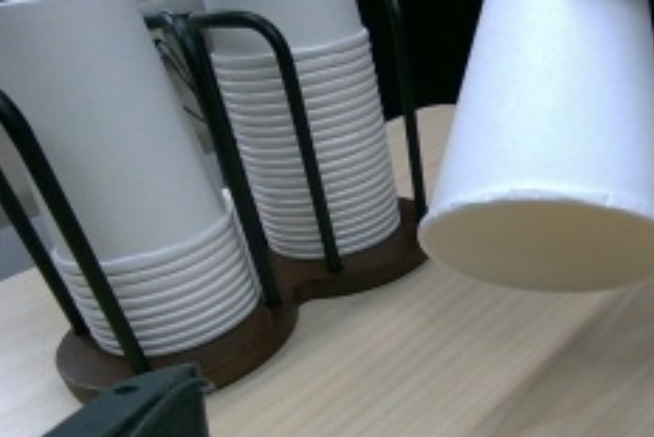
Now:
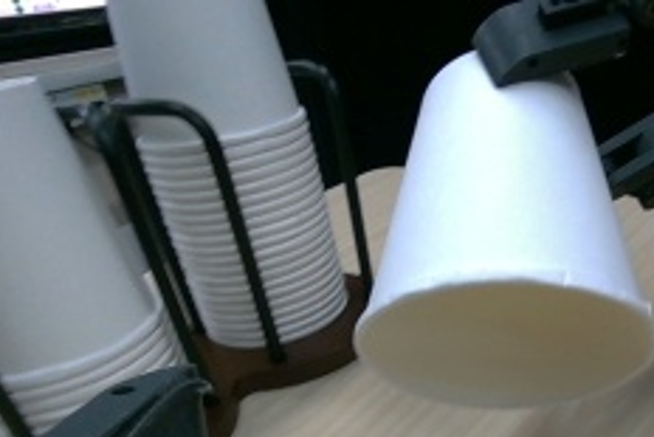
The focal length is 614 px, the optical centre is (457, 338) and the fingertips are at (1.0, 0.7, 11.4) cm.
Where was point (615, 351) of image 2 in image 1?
[648, 265]
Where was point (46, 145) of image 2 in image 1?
[135, 48]
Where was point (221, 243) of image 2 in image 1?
[286, 157]
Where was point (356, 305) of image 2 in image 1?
[409, 224]
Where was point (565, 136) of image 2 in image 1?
[620, 46]
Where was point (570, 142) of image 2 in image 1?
[625, 54]
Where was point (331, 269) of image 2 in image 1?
[386, 187]
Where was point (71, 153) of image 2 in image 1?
[157, 58]
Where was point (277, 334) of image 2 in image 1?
[335, 245]
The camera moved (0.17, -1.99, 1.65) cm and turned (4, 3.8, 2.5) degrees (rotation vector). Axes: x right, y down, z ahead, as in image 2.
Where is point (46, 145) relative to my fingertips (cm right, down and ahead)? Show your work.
Same point in image 1: (135, 48)
Lens distortion: small
Corrected for the turn = (135, 48) rotated by (-4, -3.8, -2.5) degrees = (80, 104)
Shift in y = 104 - 145 = -41 px
Pixels from centre = 104 - 338 = -234 px
Depth = (focal length * move down - pixels from centre * move ahead) / shift = (614 * (-1.99) - (-234) * 1.65) / (-41) = (-1221.86 - (-386.1)) / (-41) = -835.76 / (-41) = 20.4 cm
Right of the camera: about -13.8 cm
Down from the camera: about -6.5 cm
Offset = (right, down, depth) - fingertips = (-13.8, -6.5, 20.4) - (1.0, 0.7, 11.4) = (-14.8, -7.2, 9.0) cm
Between the fingers? no
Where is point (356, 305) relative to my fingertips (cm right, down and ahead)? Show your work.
Same point in image 1: (409, 224)
Lens distortion: small
Corrected for the turn = (409, 224) rotated by (-4, -3.8, -2.5) degrees = (364, 270)
Shift in y = 270 - 305 = -35 px
Pixels from centre = 270 - 338 = -68 px
Depth = (focal length * move down - pixels from centre * move ahead) / shift = (614 * (-1.99) - (-68) * 1.65) / (-35) = (-1221.86 - (-112.2)) / (-35) = -1109.66 / (-35) = 31.7 cm
Right of the camera = (x - centre x) * depth / focal length = (356 - 457) * 31.7 / 614 = -5.2 cm
Down from the camera = (y - centre y) * depth / focal length = (305 - 338) * 31.7 / 614 = -1.7 cm
Offset = (right, down, depth) - fingertips = (-5.2, -1.7, 31.7) - (1.0, 0.7, 11.4) = (-6.2, -2.4, 20.3) cm
Between the fingers? no
